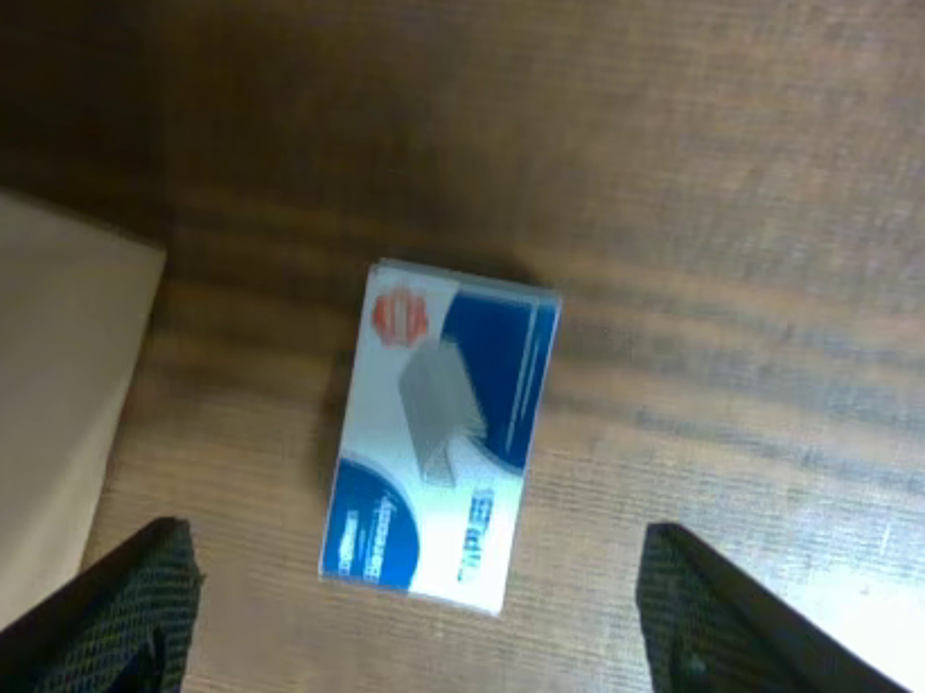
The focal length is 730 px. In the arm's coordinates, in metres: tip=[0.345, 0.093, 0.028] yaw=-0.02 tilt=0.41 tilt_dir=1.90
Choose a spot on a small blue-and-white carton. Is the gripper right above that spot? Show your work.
Small blue-and-white carton: at (443, 434)
Going straight down, the gripper lands at: (441, 494)
Offset right in the image ≈ 0.000 m
Offset up in the image ≈ 0.010 m
Image right, in the arm's axes = (cos(yaw), sin(yaw)) = (cos(-0.02), sin(-0.02)) = (1.000, -0.020)
Image up, in the arm's axes = (-sin(yaw), cos(yaw)) = (0.020, 1.000)
Move = offset right × image right + offset up × image up = 0.000 × (1.000, -0.020) + 0.010 × (0.020, 1.000) = (0.000, 0.010) m
Goal = tip + move = (0.345, 0.093) + (0.000, 0.010) = (0.345, 0.103) m
Length of the move = √(0.000² + 0.010²) = 0.010 m
Lined up (within 0.02 m)? 0.010 < 0.02, so yes
